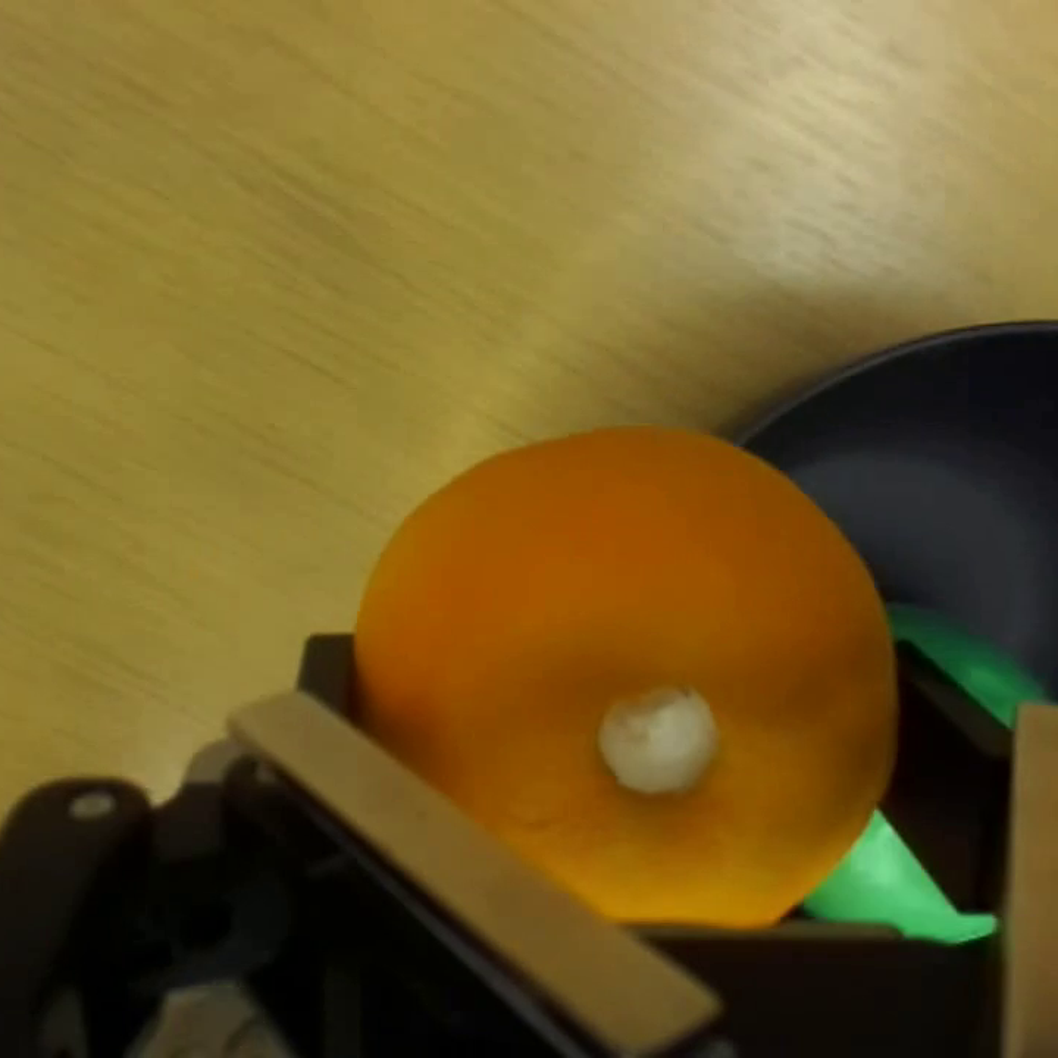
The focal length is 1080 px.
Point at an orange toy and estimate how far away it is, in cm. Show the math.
Pixel: (622, 648)
Edges: (434, 495), (862, 828)
Span in pixels = √((862 - 434)² + (828 - 495)²) = 542 px
True span ≈ 6.8 cm
Depth = focal length × true span / span in pixels = 1080 × 6.8 / 542 = 13.5 cm
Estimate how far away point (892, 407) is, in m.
0.264
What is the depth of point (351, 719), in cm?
13.9
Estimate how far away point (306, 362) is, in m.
0.275
